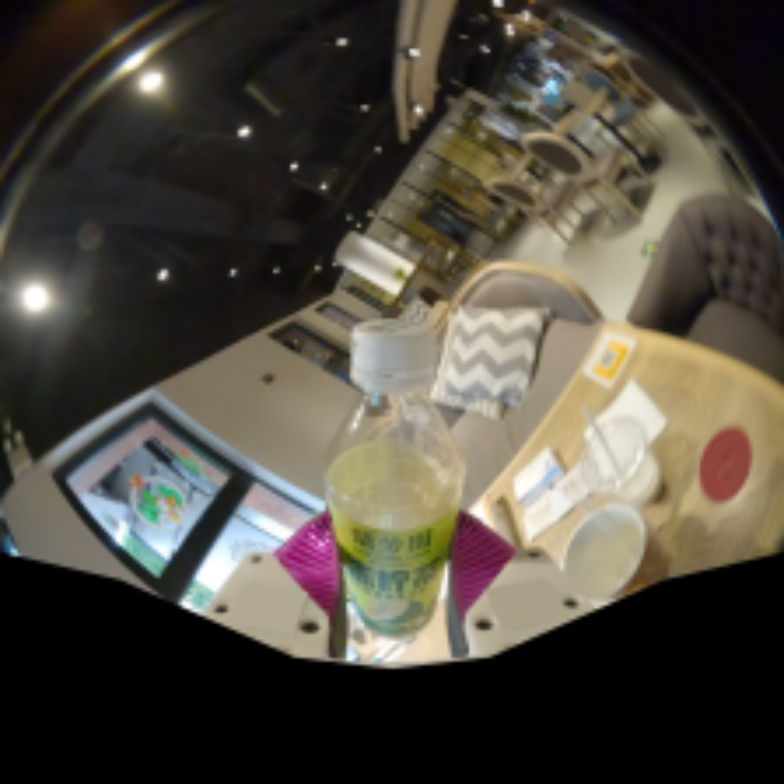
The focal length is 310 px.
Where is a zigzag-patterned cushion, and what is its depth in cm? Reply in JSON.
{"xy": [491, 351], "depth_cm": 115.7}
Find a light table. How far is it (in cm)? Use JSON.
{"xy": [561, 439], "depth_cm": 48.7}
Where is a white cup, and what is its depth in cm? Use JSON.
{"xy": [603, 544], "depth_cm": 20.9}
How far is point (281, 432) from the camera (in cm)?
237.5
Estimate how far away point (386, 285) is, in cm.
494.8
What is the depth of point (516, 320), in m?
1.13
